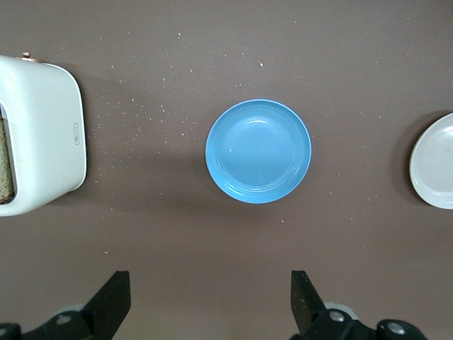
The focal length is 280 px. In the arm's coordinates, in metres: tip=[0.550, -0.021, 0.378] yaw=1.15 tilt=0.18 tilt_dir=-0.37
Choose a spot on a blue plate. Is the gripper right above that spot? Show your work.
Blue plate: pixel (258, 145)
Where the gripper would land: (221, 152)
Gap right in the image ≈ 0.071 m
Gap up in the image ≈ 0.012 m
Image right, in the arm's axes = (cos(yaw), sin(yaw)) = (cos(1.15), sin(1.15)) = (0.408, 0.913)
Image up, in the arm's axes = (-sin(yaw), cos(yaw)) = (-0.913, 0.408)
Move = gap right * image right + gap up * image up = 0.071 * (0.408, 0.913) + 0.012 * (-0.913, 0.408) = (0.018, 0.070) m
Goal = tip + move = (0.550, -0.021) + (0.018, 0.070) = (0.568, 0.049) m
Distance to move = sqrt(0.018^2 + 0.070^2) = 0.072 m
Lined up (within 0.02 m)? 0.072 >= 0.02, so no
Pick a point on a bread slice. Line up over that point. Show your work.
Bread slice: pixel (7, 189)
Where the gripper would land: (221, 152)
Gap right in the image ≈ -0.294 m
Gap up in the image ≈ -0.014 m
Image right, in the arm's axes = (cos(yaw), sin(yaw)) = (cos(1.15), sin(1.15)) = (0.408, 0.913)
Image up, in the arm's axes = (-sin(yaw), cos(yaw)) = (-0.913, 0.408)
Move = gap right * image right + gap up * image up = -0.294 * (0.408, 0.913) + (-0.014) * (-0.913, 0.408) = (-0.107, -0.274) m
Goal = tip + move = (0.550, -0.021) + (-0.107, -0.274) = (0.443, -0.295) m
Distance to move = sqrt((-0.107)^2 + (-0.274)^2) = 0.294 m
Already lined up (within 0.02 m)? 0.294 >= 0.02, so no
